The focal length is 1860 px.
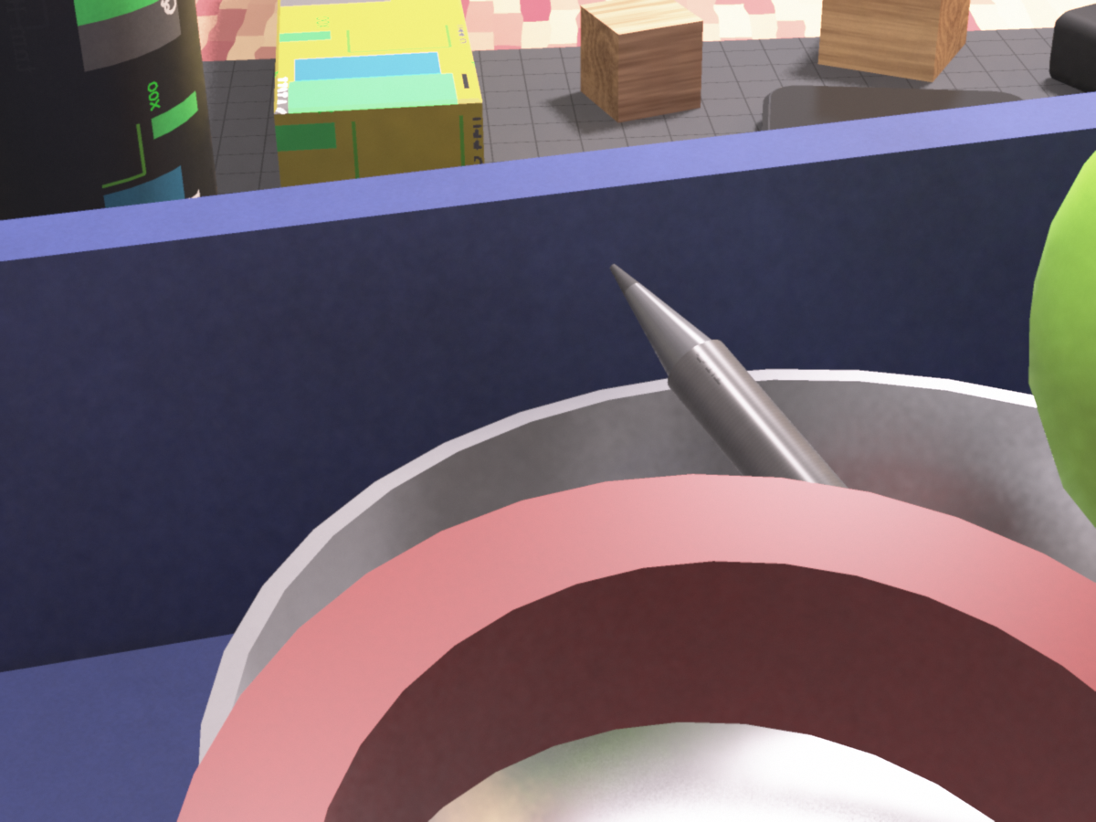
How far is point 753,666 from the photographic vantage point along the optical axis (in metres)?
0.181

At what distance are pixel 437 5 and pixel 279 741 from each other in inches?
12.88

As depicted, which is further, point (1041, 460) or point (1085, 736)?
point (1041, 460)

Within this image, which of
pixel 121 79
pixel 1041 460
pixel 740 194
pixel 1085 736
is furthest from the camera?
pixel 121 79

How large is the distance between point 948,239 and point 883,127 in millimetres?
21

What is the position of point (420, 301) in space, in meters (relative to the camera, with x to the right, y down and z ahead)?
(-0.019, -0.017, 0.282)

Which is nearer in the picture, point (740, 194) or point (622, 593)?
point (622, 593)

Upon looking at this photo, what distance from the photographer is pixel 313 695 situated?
6.11 inches

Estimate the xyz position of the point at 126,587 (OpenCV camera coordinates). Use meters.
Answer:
(-0.067, 0.028, 0.295)

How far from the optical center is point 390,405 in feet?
0.951

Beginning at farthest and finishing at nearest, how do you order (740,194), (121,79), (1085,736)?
(121,79)
(740,194)
(1085,736)

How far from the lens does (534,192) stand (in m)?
0.279

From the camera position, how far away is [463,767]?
175 mm

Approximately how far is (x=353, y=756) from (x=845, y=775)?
0.132 m

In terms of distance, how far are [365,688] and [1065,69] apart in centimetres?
39.8

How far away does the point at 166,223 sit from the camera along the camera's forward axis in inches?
10.68

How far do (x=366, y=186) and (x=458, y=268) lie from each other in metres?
0.019

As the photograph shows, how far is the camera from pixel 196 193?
1.245ft

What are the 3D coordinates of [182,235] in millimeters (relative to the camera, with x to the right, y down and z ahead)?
(-53, -25, 268)

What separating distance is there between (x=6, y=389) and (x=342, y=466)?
0.053 metres

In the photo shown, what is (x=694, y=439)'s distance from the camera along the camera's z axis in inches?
10.77

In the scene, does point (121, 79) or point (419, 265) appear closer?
point (419, 265)

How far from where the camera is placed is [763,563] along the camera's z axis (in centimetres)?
17.0
